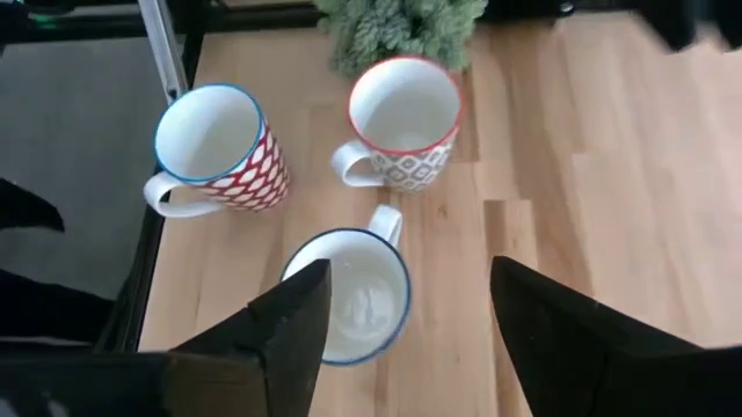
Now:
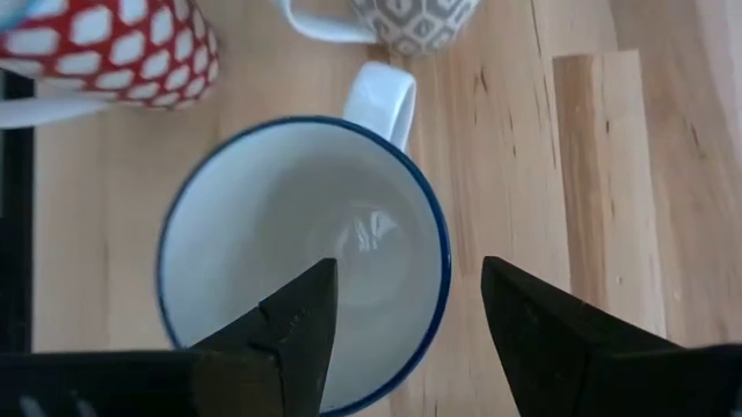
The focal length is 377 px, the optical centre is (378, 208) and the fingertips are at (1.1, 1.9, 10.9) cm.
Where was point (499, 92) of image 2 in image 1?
[452, 218]
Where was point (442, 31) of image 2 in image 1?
[419, 185]
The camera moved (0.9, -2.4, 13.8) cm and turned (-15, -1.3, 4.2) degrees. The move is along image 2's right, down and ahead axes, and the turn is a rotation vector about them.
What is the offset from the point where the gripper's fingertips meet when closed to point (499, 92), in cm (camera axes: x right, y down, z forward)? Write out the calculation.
Match in image 1: (452, 218)
Lens distortion: small
Corrected for the turn = (452, 218) rotated by (15, 1.3, -4.2) degrees = (460, 111)
Shift in x = 460 - 499 = -39 px
Pixels from centre = 460 - 378 = 82 px
Depth = (focal length * move right - pixels from centre * move ahead) / shift = (377 * 0.9 - 82 * 13.8) / (-39) = (339.3 - 1131.6) / (-39) = -792.3 / (-39) = 20.3 cm
Right of the camera = (x - centre x) * depth / focal length = (499 - 378) * 20.3 / 377 = 6.5 cm
Down from the camera = (y - centre y) * depth / focal length = (92 - 208) * 20.3 / 377 = -6.2 cm
Offset = (right, down, depth) - fingertips = (6.5, -6.2, 20.3) - (1.1, 1.9, 10.9) = (5.4, -8.1, 9.4) cm
Would the fingertips close on that exact spot? no
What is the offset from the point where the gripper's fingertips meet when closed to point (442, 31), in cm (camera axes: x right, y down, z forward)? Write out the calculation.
Match in image 1: (419, 185)
Lens distortion: small
Corrected for the turn = (419, 185) rotated by (15, 1.3, -4.2) degrees = (424, 78)
Shift in y = 78 - 31 = 47 px
Pixels from centre = 78 - 208 = -130 px
Depth = (focal length * move down - pixels from centre * move ahead) / shift = (377 * (-2.4) - (-130) * 13.8) / 47 = (-904.8 - (-1794)) / 47 = 889.2 / 47 = 18.9 cm
Right of the camera = (x - centre x) * depth / focal length = (442 - 378) * 18.9 / 377 = 3.2 cm
Down from the camera = (y - centre y) * depth / focal length = (31 - 208) * 18.9 / 377 = -8.9 cm
Offset = (right, down, depth) - fingertips = (3.2, -8.9, 18.9) - (1.1, 1.9, 10.9) = (2.1, -10.8, 8.0) cm
Would the fingertips close on that exact spot? no
